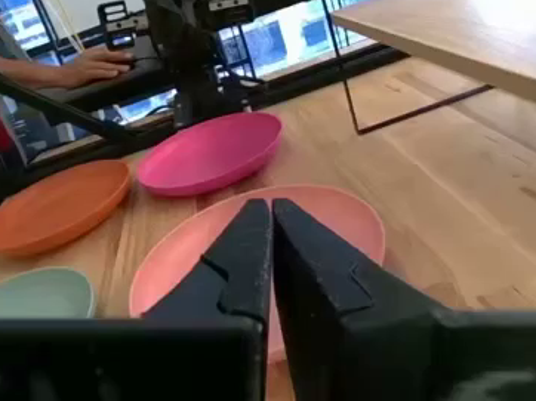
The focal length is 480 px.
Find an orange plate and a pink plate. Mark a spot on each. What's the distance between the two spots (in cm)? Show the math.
Orange plate: at (70, 201), depth ≈ 65.5 cm
Pink plate: at (213, 154), depth ≈ 64.1 cm
Difference across the image ≈ 20.7 cm
Depth difference = 65.5 - 64.1 = 1.4 cm
Straight-line distance = sqrt(difference across the image^2 + depth difference^2) = sqrt(20.7^2 + 1.4^2) = 20.7 cm
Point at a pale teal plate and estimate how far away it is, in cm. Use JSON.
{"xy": [46, 295], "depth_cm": 45.9}
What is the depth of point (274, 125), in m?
0.603
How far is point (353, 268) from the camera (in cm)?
7.1
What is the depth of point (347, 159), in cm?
52.0
